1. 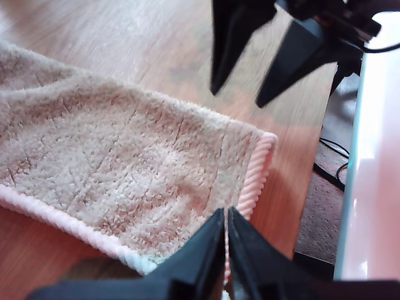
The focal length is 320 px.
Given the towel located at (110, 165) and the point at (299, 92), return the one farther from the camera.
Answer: the point at (299, 92)
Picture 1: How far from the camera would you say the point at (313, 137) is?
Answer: 273 millimeters
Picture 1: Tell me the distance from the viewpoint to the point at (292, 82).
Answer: 244 millimeters
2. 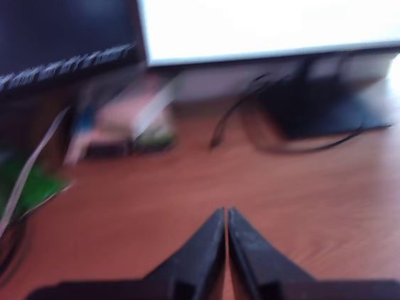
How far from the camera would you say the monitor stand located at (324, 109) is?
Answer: 530 millimeters
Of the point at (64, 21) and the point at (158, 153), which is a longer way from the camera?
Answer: the point at (158, 153)
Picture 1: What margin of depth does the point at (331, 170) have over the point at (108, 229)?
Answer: 905 millimeters
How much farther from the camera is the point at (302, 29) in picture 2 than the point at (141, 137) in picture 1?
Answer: 168 millimeters
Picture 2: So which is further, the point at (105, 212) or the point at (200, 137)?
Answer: the point at (200, 137)
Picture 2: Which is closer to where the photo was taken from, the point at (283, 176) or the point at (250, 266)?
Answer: the point at (250, 266)
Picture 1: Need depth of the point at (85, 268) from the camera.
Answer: 207 millimeters
